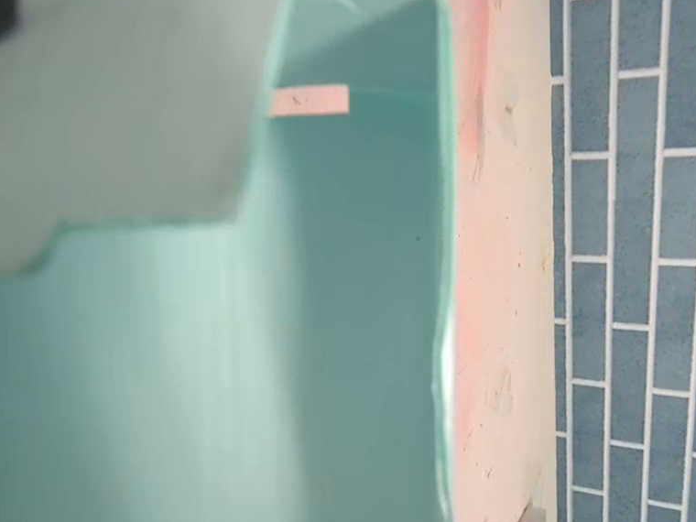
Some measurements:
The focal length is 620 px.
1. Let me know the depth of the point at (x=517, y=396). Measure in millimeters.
It's roughly 494 millimeters from the lens.
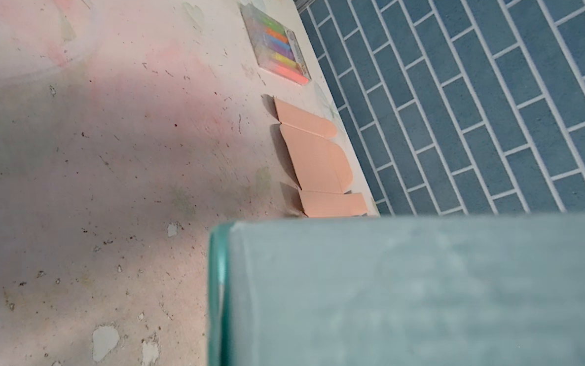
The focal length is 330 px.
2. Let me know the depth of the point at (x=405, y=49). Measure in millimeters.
It's roughly 771 millimeters from the lens.
